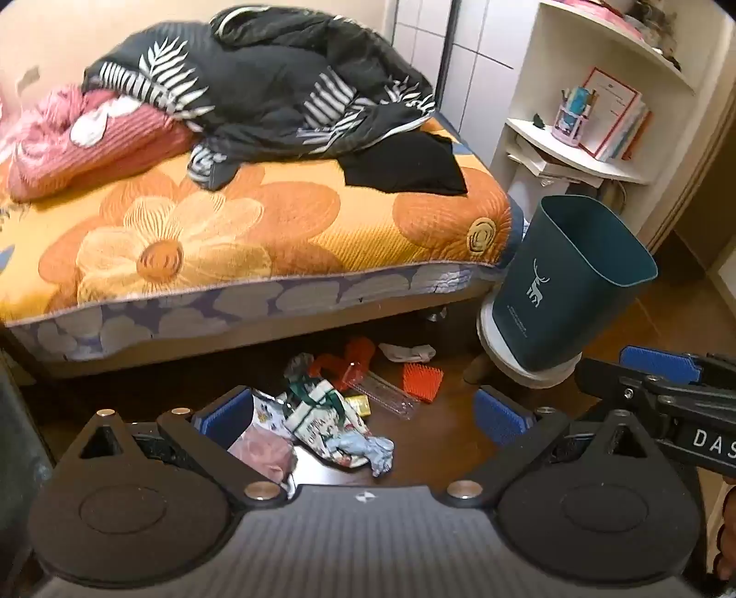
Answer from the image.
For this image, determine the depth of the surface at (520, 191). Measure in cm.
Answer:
The camera is 97.0cm from the surface at (520, 191).
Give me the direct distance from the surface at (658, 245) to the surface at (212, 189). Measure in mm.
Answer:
My estimate is 1432mm.
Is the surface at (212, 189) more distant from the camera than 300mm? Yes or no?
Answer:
yes
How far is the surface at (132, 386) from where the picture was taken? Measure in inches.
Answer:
Close to 27.2in.
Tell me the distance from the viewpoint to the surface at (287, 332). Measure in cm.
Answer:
The camera is 62.3cm from the surface at (287, 332).
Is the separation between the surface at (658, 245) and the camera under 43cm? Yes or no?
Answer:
no
